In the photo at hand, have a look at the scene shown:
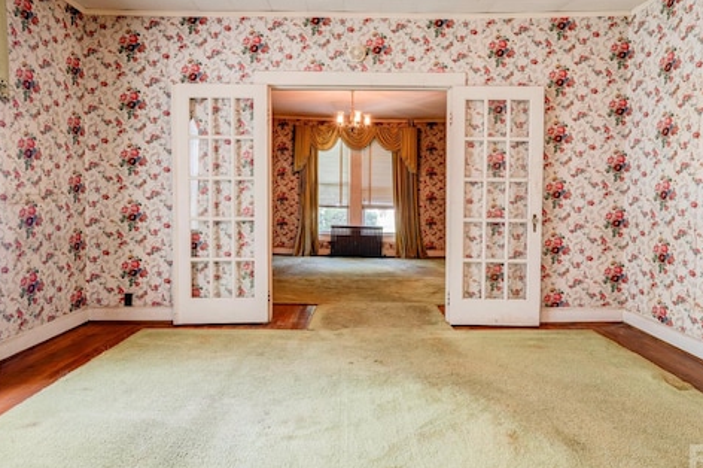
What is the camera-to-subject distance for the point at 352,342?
357 cm

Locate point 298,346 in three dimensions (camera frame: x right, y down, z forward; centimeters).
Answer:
(-40, 87, 348)

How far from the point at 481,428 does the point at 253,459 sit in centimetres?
109

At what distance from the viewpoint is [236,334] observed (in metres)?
3.78

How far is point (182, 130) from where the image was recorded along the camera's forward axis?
13.0 ft

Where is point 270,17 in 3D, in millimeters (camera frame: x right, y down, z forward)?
(-737, -1993, 3954)

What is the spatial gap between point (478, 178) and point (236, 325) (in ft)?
8.57

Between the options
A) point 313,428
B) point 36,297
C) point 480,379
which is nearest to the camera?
point 313,428

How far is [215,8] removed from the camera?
3.88 metres

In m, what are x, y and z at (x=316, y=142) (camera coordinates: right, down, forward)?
(-0.71, -1.93, 9.12)

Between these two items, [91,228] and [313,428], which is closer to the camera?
[313,428]

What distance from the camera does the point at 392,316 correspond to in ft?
14.3

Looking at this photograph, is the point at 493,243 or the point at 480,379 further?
the point at 493,243

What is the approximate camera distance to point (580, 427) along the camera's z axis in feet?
7.21

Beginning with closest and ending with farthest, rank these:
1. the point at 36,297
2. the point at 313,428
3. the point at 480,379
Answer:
the point at 313,428 < the point at 480,379 < the point at 36,297

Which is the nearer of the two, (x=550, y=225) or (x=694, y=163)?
(x=694, y=163)

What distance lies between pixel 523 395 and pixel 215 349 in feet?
7.23

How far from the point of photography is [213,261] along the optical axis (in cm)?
410

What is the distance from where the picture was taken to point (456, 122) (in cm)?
396

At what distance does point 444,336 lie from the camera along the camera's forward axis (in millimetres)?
3734

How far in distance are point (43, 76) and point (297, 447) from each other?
348cm

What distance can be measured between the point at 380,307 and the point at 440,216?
15.9 feet

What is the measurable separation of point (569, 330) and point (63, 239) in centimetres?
450
